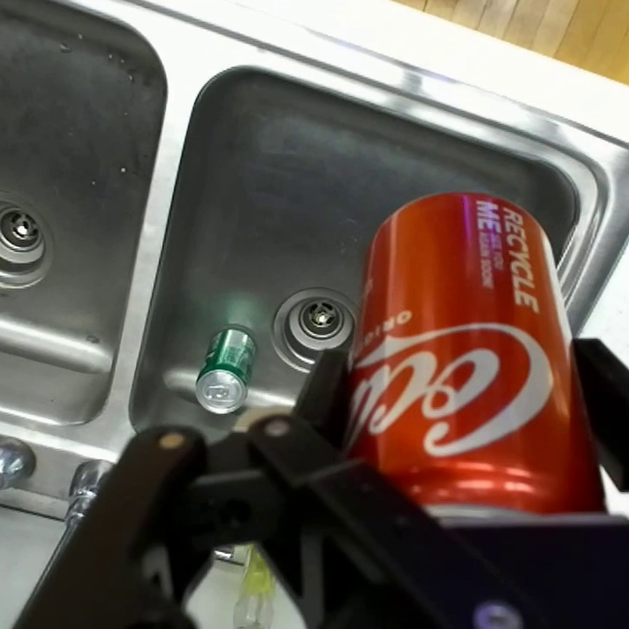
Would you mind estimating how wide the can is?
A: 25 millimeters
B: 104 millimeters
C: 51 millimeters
C: 51 millimeters
